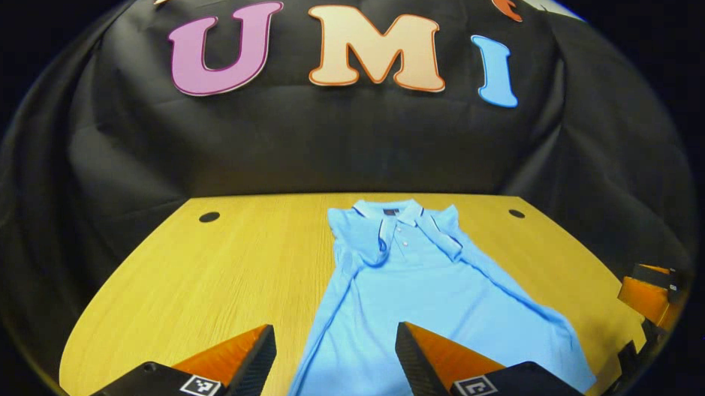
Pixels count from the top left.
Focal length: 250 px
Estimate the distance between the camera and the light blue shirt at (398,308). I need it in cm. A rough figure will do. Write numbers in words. Twenty-eight centimetres
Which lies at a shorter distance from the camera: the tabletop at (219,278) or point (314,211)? The tabletop at (219,278)
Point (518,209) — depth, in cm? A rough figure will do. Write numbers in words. Sixty-one centimetres
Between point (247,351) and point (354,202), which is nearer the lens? Point (247,351)
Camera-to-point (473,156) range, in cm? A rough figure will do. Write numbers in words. Sixty-four centimetres
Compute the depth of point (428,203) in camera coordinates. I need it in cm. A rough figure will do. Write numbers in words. Sixty-one centimetres
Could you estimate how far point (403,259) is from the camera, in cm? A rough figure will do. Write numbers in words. Thirty-eight centimetres
